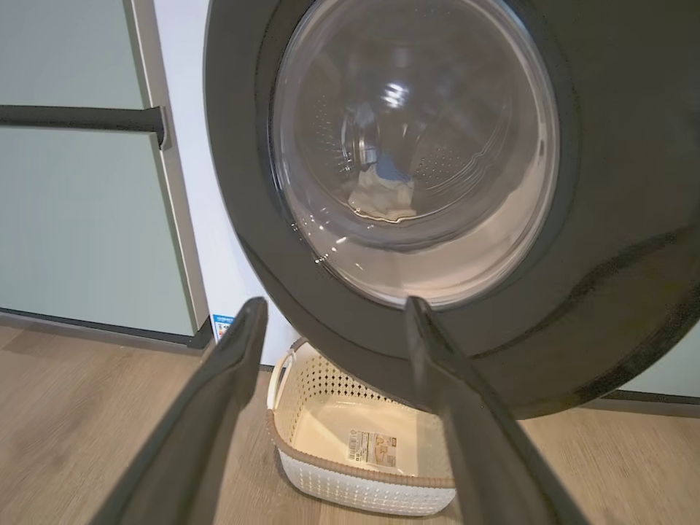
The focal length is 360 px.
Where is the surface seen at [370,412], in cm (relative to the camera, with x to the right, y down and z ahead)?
(3.7, 27.4, 65.5)

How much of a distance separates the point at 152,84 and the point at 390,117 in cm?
30.1

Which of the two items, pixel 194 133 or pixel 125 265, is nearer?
pixel 194 133

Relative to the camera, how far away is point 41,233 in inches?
23.12

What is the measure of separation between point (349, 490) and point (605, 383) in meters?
0.354

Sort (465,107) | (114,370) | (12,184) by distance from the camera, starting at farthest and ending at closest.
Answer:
(114,370), (12,184), (465,107)

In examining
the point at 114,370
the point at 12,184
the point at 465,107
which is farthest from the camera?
the point at 114,370

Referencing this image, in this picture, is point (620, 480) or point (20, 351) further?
point (20, 351)

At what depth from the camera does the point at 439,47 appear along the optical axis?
14.78 inches

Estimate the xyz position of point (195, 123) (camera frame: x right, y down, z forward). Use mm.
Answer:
(-204, -183, 454)

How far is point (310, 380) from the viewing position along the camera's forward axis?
64.1 cm

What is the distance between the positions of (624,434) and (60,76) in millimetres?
1060

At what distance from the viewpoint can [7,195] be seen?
1.805ft

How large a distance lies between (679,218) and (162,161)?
1.786 ft

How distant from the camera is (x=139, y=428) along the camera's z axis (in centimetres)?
63.1

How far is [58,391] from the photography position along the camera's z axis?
69.1 cm

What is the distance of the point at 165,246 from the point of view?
57.1 centimetres

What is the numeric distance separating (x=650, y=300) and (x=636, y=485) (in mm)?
582

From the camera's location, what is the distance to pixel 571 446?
623 millimetres

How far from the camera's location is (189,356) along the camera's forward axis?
76.9 cm

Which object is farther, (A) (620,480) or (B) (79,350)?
(B) (79,350)

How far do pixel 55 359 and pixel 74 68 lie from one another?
653mm

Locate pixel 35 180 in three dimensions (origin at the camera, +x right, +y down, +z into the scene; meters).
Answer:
(-0.498, -0.130, 0.525)
